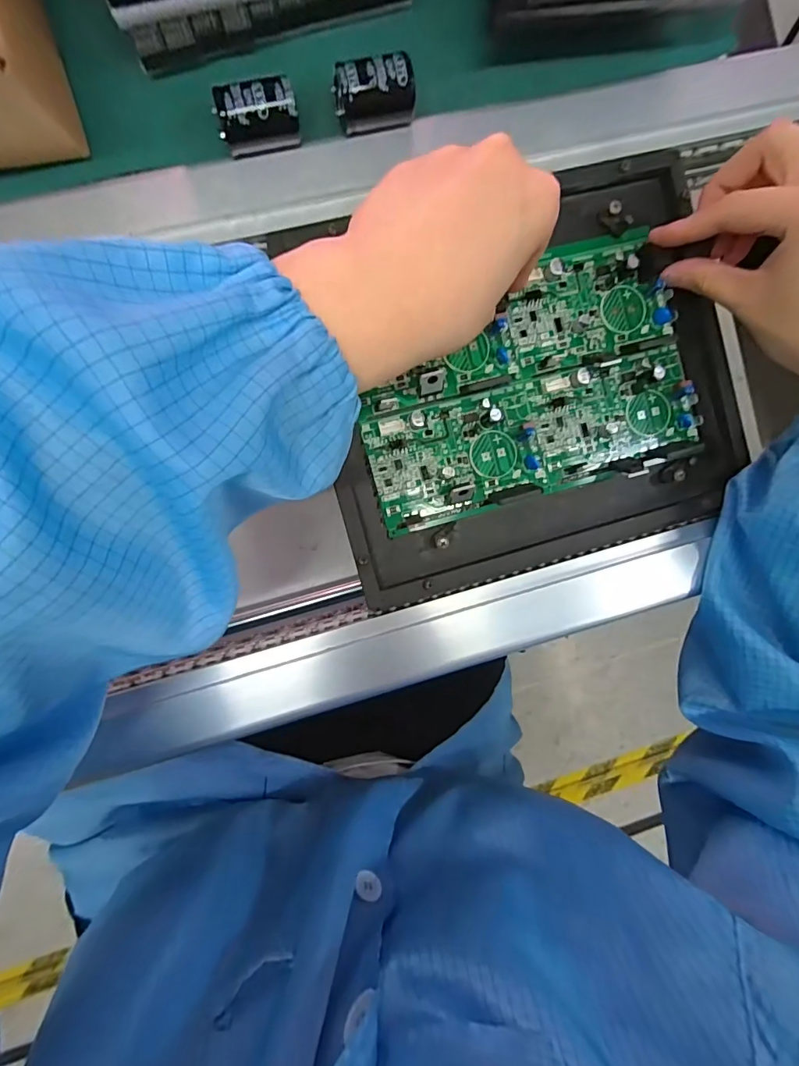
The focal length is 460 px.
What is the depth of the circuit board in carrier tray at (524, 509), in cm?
29.2
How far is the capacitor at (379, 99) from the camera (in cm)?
26.0
